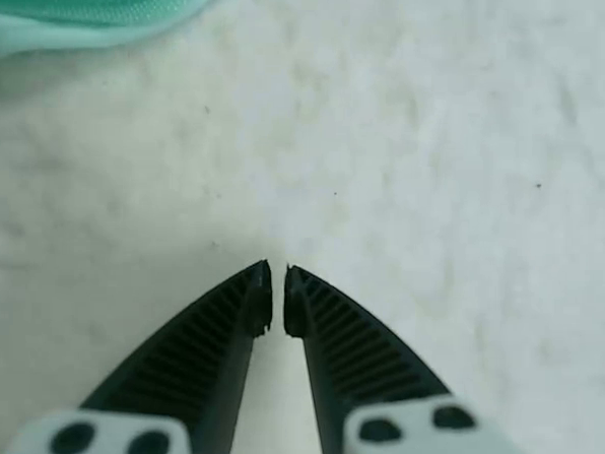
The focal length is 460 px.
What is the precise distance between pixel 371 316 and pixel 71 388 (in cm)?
9.5

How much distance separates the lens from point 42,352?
0.14 m

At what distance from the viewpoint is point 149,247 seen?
0.469 ft

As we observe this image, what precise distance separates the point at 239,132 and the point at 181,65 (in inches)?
1.13

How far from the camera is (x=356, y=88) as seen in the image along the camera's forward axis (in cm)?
14.9

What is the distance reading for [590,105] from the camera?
15.2 cm

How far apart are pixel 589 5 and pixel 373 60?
79mm

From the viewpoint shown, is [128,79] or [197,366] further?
[128,79]

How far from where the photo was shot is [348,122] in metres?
0.15

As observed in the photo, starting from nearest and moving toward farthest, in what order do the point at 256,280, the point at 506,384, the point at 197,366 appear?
the point at 197,366
the point at 256,280
the point at 506,384

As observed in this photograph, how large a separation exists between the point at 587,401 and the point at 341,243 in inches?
3.68

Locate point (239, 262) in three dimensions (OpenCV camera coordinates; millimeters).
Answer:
(-20, 11, 144)

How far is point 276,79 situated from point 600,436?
0.15 meters

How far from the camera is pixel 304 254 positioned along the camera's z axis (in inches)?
5.70

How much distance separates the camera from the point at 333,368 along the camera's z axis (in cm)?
9.3

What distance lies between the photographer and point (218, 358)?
97 mm

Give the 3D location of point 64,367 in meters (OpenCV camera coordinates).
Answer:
(-0.071, 0.042, 0.140)

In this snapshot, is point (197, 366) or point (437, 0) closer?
point (197, 366)

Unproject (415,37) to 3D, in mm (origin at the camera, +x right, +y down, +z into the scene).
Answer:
(38, -63, 151)

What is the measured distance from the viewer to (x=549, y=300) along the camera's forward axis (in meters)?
0.15

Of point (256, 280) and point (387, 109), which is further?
point (387, 109)

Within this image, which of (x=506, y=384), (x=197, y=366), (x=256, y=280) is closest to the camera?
(x=197, y=366)
